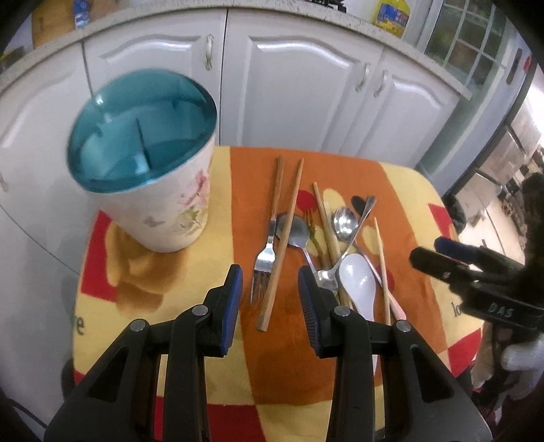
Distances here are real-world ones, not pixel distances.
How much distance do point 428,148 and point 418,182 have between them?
2.287 ft

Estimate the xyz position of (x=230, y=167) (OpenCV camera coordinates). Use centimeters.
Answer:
(-5.2, -7.4, 26.9)

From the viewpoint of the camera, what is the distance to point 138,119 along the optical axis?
152 millimetres

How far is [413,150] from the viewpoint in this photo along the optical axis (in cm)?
72.8

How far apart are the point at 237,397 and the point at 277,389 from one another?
3.6 centimetres

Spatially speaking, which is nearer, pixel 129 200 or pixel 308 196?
pixel 129 200

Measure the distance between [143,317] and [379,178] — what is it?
0.378 metres

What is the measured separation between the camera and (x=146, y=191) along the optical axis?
0.105m

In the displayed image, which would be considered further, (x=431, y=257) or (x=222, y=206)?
(x=222, y=206)

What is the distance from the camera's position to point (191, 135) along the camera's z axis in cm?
15.5

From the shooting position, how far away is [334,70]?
0.466 metres

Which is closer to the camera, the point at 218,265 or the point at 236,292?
the point at 236,292

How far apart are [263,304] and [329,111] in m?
0.638

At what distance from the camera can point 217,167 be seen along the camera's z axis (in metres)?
0.266

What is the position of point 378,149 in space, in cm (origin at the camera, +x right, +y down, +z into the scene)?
(44.9, -29.9, 73.5)

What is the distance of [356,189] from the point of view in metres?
0.286

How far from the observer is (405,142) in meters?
0.694
